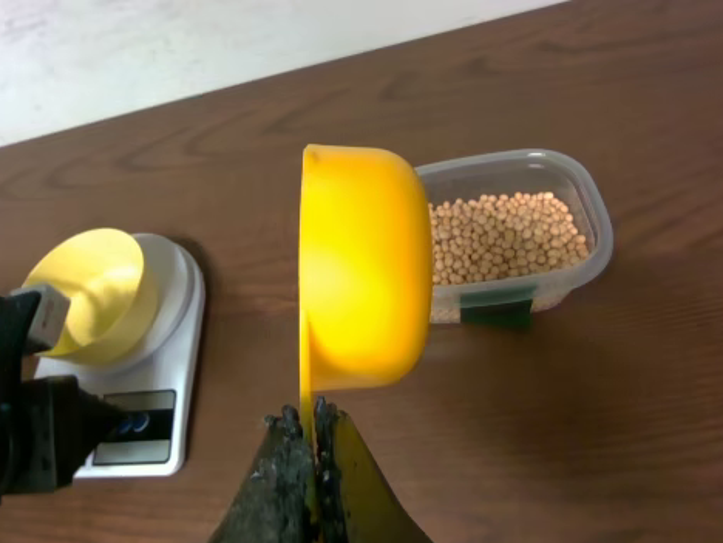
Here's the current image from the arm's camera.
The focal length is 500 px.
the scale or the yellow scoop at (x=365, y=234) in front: yellow scoop
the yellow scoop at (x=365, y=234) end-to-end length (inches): 2
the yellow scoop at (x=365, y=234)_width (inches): 1
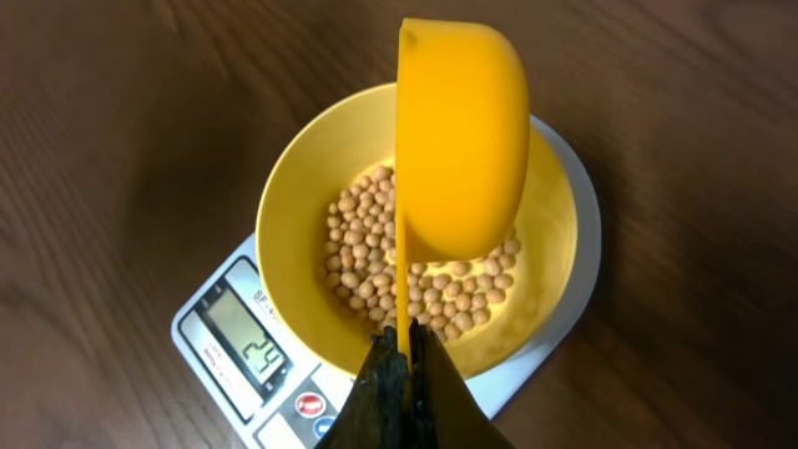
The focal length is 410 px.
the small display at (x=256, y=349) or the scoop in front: scoop
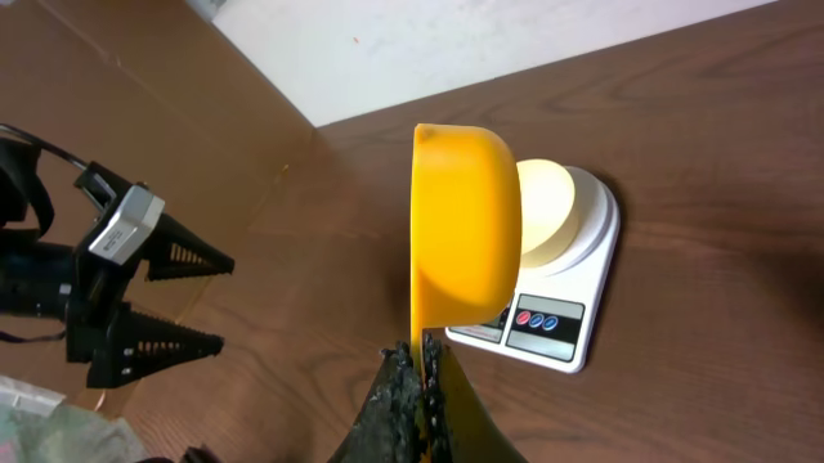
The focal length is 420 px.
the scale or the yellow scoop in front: yellow scoop
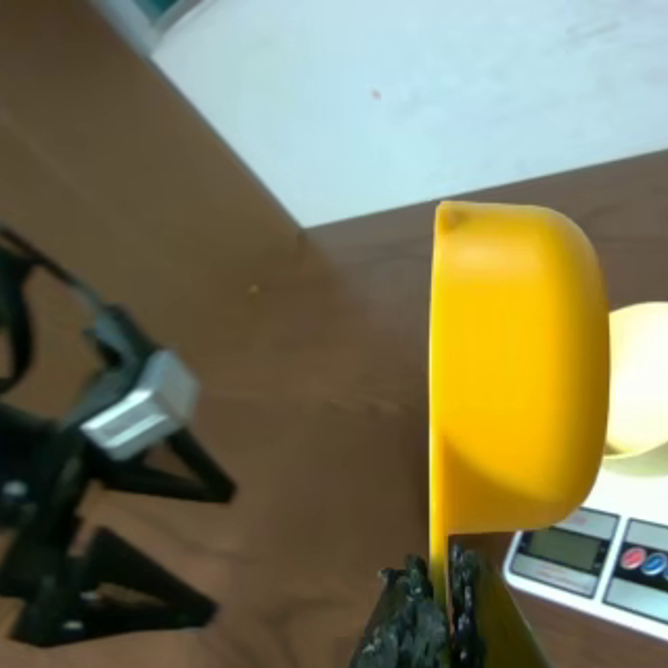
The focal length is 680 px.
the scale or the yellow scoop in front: yellow scoop
